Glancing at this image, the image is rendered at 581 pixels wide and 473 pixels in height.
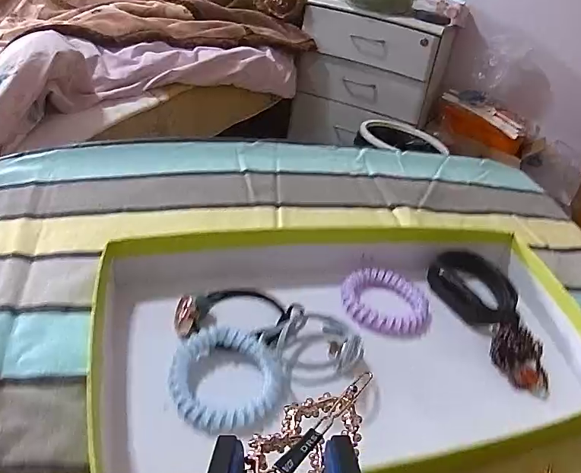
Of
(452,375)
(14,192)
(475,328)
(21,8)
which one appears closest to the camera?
(452,375)

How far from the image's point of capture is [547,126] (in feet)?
4.99

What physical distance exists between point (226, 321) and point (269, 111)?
47.49 inches

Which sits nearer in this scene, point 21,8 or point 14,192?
point 14,192

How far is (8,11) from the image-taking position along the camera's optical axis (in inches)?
62.27

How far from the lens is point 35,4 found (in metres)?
1.56

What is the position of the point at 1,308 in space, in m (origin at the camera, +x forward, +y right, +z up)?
(0.232, -0.168, -0.034)

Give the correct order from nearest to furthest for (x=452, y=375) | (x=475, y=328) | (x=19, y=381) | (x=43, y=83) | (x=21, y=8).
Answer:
(x=19, y=381) → (x=452, y=375) → (x=475, y=328) → (x=43, y=83) → (x=21, y=8)

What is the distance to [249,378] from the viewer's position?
0.22 meters

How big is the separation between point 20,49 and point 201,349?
68.9 cm

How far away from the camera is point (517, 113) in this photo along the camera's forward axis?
155.1cm

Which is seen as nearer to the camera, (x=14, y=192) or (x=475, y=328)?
(x=475, y=328)

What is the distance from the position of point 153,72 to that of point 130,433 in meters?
0.89

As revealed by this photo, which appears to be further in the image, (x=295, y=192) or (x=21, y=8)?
(x=21, y=8)

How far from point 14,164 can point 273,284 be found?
276 mm

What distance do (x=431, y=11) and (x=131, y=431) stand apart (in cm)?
136.9

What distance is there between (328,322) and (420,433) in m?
0.08

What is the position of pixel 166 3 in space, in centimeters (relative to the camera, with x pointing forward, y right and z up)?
(127.7, -36.6, 73.0)

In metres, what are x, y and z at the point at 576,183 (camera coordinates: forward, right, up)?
(1.549, 1.081, 0.249)

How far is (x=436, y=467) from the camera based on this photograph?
0.564 ft

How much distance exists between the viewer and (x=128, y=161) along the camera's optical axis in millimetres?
390

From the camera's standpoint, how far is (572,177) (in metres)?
1.54

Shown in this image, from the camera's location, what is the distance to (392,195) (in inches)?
15.82
